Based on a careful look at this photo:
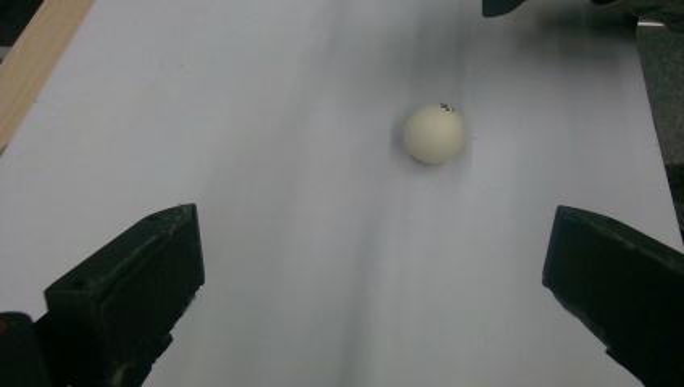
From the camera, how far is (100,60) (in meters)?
0.326

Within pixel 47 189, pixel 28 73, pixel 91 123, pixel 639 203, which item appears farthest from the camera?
pixel 28 73

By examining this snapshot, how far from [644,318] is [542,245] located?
0.562 feet

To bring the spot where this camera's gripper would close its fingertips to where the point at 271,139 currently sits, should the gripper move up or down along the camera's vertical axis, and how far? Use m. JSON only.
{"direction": "up", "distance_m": 0.050}

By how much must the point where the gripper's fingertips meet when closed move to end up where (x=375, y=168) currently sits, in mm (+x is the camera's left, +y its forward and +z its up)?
(-14, 141, 26)

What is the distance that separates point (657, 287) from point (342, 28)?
0.996 ft

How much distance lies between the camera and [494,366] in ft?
0.649

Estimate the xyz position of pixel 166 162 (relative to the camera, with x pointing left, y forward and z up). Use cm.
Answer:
(13.8, 27.5, 2.5)

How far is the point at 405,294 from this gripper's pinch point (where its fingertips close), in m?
0.122

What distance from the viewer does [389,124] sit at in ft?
0.880

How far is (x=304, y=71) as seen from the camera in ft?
0.974

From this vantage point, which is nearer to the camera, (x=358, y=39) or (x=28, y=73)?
(x=358, y=39)

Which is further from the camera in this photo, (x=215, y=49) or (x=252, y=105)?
(x=215, y=49)

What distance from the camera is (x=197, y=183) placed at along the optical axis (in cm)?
26.5

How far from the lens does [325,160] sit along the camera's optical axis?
26.2 centimetres

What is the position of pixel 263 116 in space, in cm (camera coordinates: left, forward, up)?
(6.3, 28.3, 6.2)

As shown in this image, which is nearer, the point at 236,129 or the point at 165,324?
the point at 165,324

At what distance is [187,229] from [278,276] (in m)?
0.162

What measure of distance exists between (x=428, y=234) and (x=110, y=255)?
0.198 m

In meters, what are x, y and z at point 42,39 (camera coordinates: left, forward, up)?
(0.325, 0.378, 0.168)

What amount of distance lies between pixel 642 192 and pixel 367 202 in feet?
0.594

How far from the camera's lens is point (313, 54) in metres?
0.304

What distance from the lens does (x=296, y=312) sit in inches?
8.70

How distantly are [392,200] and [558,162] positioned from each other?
0.390 ft

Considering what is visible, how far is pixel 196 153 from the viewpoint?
27.5cm

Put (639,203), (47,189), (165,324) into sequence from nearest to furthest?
(165,324), (639,203), (47,189)

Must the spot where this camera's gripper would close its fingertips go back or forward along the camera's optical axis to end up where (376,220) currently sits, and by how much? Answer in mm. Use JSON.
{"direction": "forward", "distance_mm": 126}
